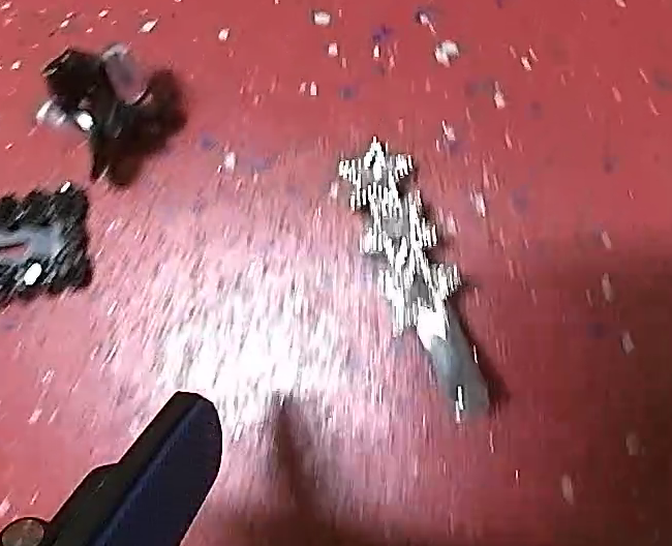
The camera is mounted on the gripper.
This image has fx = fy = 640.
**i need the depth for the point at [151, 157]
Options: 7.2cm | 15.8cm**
15.8cm

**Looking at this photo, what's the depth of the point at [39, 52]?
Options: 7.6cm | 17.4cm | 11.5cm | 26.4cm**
17.4cm

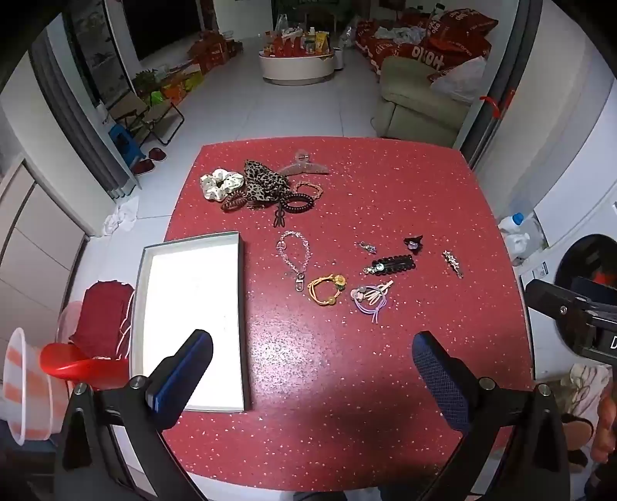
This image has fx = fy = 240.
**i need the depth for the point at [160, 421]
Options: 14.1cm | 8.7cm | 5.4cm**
5.4cm

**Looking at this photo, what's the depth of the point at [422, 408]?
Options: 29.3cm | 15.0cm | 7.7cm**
29.3cm

